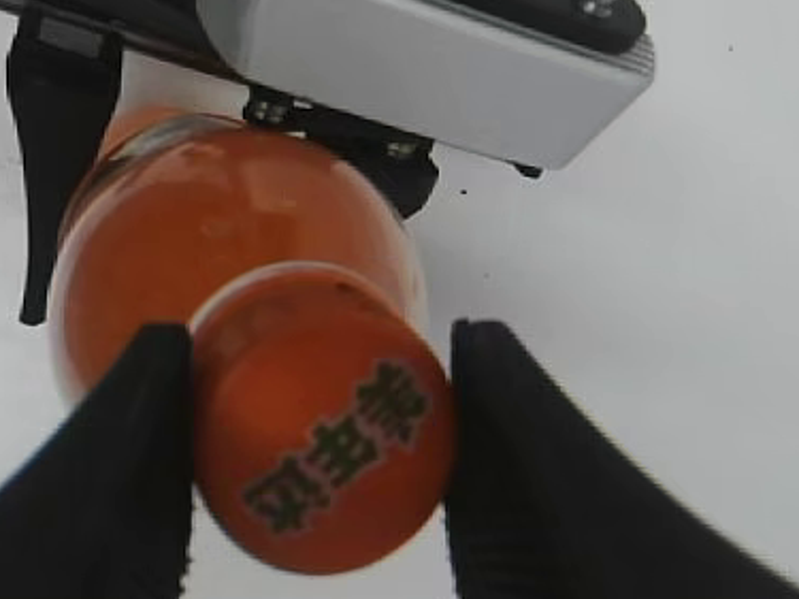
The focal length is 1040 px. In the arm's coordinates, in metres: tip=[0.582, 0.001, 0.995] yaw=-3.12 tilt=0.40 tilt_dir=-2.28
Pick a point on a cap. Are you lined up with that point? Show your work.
Cap: pixel (324, 427)
Spot straight below the gripper: (324, 404)
Error right in the image ≈ -0.003 m
Error up in the image ≈ 0.002 m
Image right, in the arm's axes = (cos(yaw), sin(yaw)) = (cos(-3.12), sin(-3.12)) = (-1.000, -0.022)
Image up, in the arm's axes = (-sin(yaw), cos(yaw)) = (0.022, -1.000)
Move = error right × image right + error up × image up = -0.003 × (-1.000, -0.022) + 0.002 × (0.022, -1.000) = (0.003, -0.002) m
Goal = tip + move = (0.582, 0.001) + (0.003, -0.002) = (0.585, -0.001) m
Distance to move = √(0.003² + (-0.002)²) = 0.004 m
Lined up (within 0.02 m)? 0.004 < 0.02, so yes
